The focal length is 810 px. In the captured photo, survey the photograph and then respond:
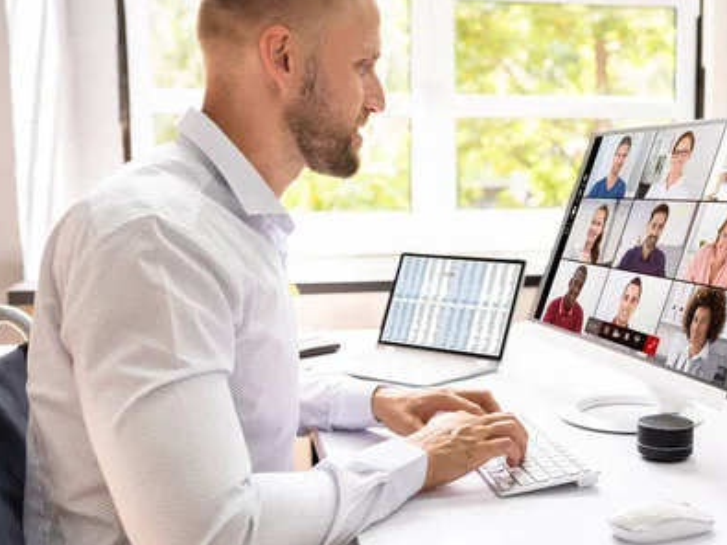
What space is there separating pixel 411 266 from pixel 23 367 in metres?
0.81

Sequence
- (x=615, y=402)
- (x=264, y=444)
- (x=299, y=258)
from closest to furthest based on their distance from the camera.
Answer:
(x=264, y=444) < (x=615, y=402) < (x=299, y=258)

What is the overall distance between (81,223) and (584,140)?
208 cm

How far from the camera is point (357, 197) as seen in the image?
2.50 meters

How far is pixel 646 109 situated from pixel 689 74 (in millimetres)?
178

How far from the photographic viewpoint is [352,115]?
107cm

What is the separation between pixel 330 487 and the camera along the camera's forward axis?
2.62ft

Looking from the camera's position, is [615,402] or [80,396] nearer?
[80,396]

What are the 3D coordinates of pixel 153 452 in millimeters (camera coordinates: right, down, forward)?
(-175, 150, 689)

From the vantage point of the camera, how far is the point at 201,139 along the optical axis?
3.22 feet

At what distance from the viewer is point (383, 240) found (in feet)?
8.19

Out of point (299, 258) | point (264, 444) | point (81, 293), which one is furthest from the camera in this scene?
point (299, 258)

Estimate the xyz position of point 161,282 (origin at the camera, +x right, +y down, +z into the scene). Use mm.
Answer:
(-183, 9, 736)

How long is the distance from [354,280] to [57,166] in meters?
0.86

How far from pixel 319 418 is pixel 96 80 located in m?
1.49

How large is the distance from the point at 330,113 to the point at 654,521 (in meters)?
0.61

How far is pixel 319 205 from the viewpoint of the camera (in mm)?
2487

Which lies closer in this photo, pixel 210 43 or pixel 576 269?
pixel 210 43

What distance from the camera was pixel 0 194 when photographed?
1.92m

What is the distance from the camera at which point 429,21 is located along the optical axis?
242 cm

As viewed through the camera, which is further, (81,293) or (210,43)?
(210,43)

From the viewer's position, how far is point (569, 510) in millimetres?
839

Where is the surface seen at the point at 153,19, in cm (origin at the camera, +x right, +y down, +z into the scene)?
(-60, -73, 231)
